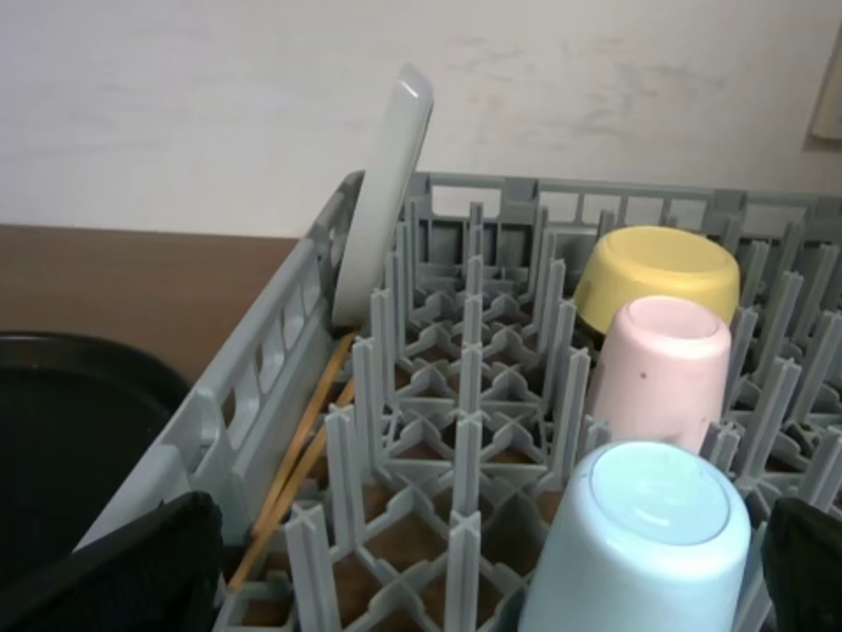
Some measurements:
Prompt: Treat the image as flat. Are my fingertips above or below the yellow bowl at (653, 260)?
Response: below

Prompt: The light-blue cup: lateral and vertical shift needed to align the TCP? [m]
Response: right by 0.044, down by 0.063

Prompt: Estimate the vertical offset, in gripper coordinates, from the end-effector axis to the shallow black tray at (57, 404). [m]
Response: down by 0.130

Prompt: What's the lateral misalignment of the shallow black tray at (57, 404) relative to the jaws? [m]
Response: left by 0.276

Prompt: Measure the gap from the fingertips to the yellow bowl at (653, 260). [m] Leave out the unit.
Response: 0.310

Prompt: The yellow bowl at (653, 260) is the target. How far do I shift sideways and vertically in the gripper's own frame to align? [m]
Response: right by 0.106, down by 0.053

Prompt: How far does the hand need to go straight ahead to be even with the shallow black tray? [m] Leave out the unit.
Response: 0.228

